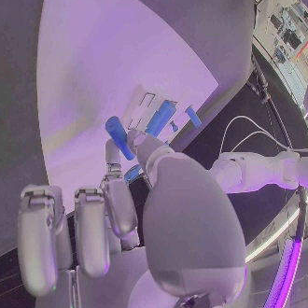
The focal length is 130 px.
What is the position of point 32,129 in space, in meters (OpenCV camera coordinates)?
(-0.116, -0.024, 0.087)

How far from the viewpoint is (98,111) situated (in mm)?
135

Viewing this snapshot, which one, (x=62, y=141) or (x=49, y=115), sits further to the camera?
(x=62, y=141)

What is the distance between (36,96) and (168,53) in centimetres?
14.2

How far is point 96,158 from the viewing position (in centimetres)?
19.8

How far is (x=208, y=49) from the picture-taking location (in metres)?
0.180

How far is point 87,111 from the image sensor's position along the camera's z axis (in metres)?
0.124

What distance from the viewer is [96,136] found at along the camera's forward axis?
16.4cm

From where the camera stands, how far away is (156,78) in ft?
0.524

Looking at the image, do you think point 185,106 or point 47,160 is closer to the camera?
point 47,160

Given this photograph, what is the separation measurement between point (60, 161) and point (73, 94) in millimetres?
85

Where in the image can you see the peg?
[116,128]

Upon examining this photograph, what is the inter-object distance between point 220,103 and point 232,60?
0.273 metres

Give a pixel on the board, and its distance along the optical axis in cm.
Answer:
(108,55), 9.6 cm

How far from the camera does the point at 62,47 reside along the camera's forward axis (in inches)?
2.57

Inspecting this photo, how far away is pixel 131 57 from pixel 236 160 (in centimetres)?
40.2

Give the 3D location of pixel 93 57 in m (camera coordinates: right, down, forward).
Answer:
(-0.048, -0.066, 0.088)

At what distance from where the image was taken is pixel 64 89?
0.088 meters
